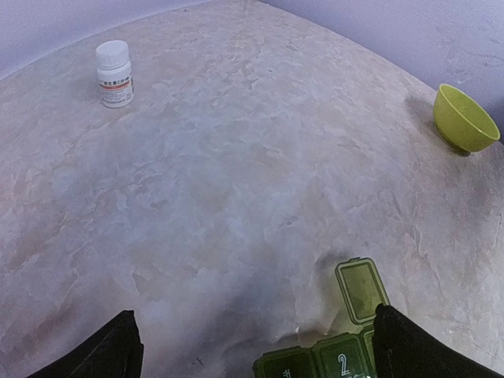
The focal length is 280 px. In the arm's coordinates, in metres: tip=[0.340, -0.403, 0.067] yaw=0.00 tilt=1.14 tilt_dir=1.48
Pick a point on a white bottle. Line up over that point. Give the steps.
White bottle: pixel (113, 53)
Where the gripper would land: (237, 344)
Gap right in the picture ≈ -0.118 m
Gap up in the picture ≈ 0.193 m
Picture right, in the arm's axes = (cos(yaw), sin(yaw)) = (cos(0.00), sin(0.00)) = (1.000, 0.000)
Picture up, in the arm's axes = (-sin(yaw), cos(yaw)) = (0.000, 1.000)
Move = gap right * picture right + gap up * picture up = -0.118 * (1.000, 0.000) + 0.193 * (0.000, 1.000) = (-0.118, 0.193) m
New position = tip + move = (0.340, -0.403) + (-0.118, 0.193) = (0.222, -0.210) m
Length of the move = sqrt((-0.118)^2 + 0.193^2) = 0.226 m
Lined up already (within 0.02 m)? 0.226 >= 0.02, so no
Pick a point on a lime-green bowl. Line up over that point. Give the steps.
Lime-green bowl: pixel (462, 121)
Where the gripper would land: (237, 344)
Gap right in the picture ≈ 0.263 m
Gap up in the picture ≈ 0.206 m
Picture right, in the arm's axes = (cos(yaw), sin(yaw)) = (cos(0.00), sin(0.00)) = (1.000, 0.000)
Picture up, in the arm's axes = (-sin(yaw), cos(yaw)) = (0.000, 1.000)
Move = gap right * picture right + gap up * picture up = 0.263 * (1.000, 0.000) + 0.206 * (0.000, 1.000) = (0.263, 0.206) m
New position = tip + move = (0.340, -0.403) + (0.263, 0.206) = (0.603, -0.197) m
Length of the move = sqrt(0.263^2 + 0.206^2) = 0.334 m
Lined up already (within 0.02 m)? 0.334 >= 0.02, so no
